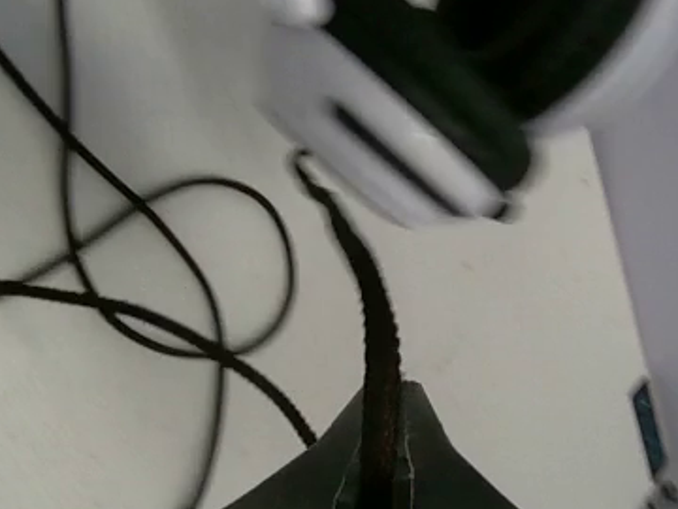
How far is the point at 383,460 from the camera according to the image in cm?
9.8

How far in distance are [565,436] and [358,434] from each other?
1.853ft

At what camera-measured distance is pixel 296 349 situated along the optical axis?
0.438 metres

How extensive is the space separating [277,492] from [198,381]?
1.057 feet

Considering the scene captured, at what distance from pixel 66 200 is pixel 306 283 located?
14.2 cm

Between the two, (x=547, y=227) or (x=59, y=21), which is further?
(x=547, y=227)

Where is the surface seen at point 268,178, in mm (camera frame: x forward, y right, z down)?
(423, -38, -42)

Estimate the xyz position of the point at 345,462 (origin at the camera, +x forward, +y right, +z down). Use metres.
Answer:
(0.096, 0.001, 0.028)

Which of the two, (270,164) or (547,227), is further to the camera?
(547,227)

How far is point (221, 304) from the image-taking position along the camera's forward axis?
40.6 centimetres

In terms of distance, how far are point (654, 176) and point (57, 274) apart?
0.447 m

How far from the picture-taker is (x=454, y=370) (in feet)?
1.724

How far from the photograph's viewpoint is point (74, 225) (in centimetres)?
35.7

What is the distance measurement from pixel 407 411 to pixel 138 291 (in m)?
0.281

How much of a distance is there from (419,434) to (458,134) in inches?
4.69

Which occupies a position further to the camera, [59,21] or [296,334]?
[296,334]

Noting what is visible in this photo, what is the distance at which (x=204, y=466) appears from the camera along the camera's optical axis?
1.317 ft

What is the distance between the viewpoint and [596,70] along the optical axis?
0.688 feet

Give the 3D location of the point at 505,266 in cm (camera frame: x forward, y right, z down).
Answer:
(55.9, 12.9, 1.0)

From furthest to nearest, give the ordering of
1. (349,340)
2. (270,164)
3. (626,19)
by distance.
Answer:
1. (349,340)
2. (270,164)
3. (626,19)

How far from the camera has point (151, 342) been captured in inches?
15.03

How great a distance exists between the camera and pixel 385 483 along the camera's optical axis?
0.299 feet

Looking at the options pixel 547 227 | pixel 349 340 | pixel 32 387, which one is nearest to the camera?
pixel 32 387
